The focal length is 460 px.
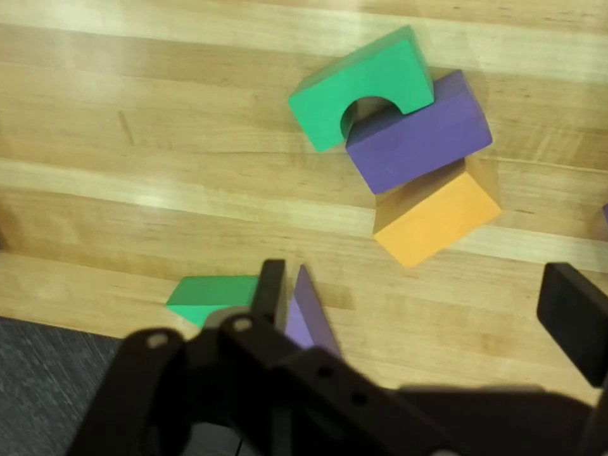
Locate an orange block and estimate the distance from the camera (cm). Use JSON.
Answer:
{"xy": [439, 218], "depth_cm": 28.3}

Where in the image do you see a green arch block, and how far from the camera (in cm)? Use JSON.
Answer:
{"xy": [361, 85], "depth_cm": 25.1}

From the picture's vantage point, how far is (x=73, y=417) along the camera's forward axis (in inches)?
105.57

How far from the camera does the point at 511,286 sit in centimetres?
34.6

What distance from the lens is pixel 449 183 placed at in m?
0.270

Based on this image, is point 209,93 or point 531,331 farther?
point 531,331

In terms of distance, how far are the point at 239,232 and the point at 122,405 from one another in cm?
28.8

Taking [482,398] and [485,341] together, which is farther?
[485,341]

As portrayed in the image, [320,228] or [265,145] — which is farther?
[320,228]

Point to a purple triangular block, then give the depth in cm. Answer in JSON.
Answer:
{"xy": [309, 316], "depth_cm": 37.2}

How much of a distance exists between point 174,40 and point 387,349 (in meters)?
0.299

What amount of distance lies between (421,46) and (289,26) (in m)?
0.079

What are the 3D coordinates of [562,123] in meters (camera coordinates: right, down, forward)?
(0.156, -0.063, 0.273)

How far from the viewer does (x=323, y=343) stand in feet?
1.274

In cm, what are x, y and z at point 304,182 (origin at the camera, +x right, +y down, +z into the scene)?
(0.1, -3.3, 33.6)

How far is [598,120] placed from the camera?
26.8 cm

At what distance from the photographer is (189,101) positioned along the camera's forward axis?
1.052ft

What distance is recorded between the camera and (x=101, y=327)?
0.486 meters

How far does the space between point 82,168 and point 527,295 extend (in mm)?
360

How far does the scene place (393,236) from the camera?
297 mm
